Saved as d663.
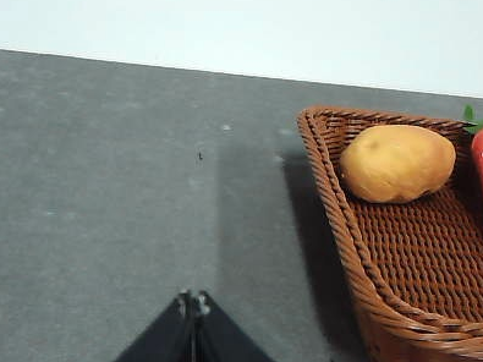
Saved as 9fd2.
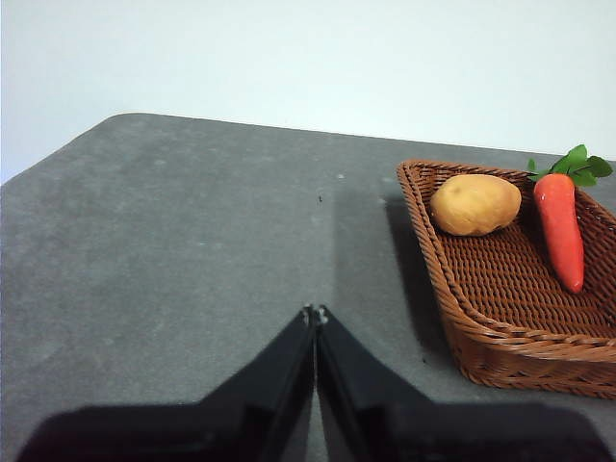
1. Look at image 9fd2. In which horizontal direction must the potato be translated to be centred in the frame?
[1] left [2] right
[1] left
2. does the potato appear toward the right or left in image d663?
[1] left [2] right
[2] right
